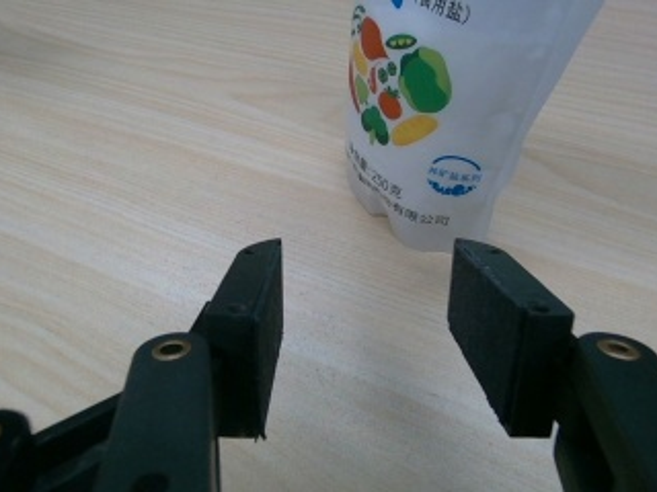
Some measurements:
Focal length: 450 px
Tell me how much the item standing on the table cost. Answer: The photo doesn't show its price, so I can't tell.
Which of the two, the pouch located at (454, 113) or the point at (257, 72), is further from the camera? Answer: point at (257, 72)
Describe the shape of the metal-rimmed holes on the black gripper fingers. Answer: Round, like small rings
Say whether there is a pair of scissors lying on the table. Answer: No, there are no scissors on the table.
